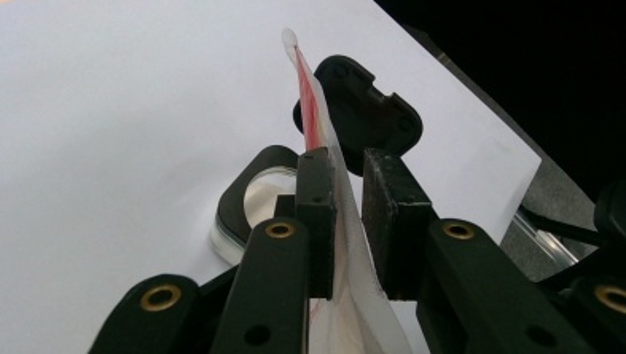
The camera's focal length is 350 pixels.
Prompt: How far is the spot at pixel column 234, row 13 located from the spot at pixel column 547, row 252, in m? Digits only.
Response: 1.427

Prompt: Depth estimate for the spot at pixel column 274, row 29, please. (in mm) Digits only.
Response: 391

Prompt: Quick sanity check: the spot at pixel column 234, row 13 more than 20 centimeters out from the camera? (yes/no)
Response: Yes

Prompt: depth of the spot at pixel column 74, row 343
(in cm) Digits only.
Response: 23.0

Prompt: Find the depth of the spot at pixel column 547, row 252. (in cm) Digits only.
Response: 130.9

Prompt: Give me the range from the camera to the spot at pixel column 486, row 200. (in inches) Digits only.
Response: 15.8

